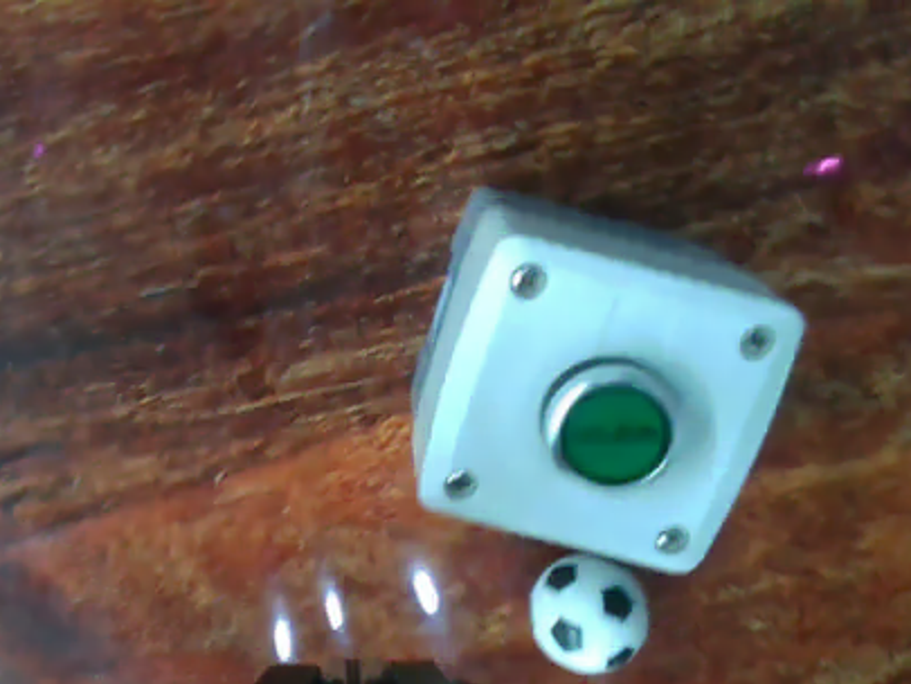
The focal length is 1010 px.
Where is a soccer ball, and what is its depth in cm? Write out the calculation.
Position in the image: (590, 604)
Edges: (531, 615), (646, 615)
Size in pixels = 646 - 531 = 115 px
Physical size ≈ 3.3 cm
Distance = focal length * physical size / size in pixels = 1010 * 3.3 / 115 = 29.0 cm
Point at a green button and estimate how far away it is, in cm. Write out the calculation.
Position in the image: (615, 442)
Edges: (578, 399), (651, 473)
Size in pixels = sqrt((651 - 578)^2 + (473 - 399)^2) = 104 px
Physical size ≈ 2.4 cm
Distance = focal length * physical size / size in pixels = 1010 * 2.4 / 104 = 23.3 cm
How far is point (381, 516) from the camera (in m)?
0.32
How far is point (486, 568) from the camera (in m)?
0.33
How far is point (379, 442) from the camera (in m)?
0.32
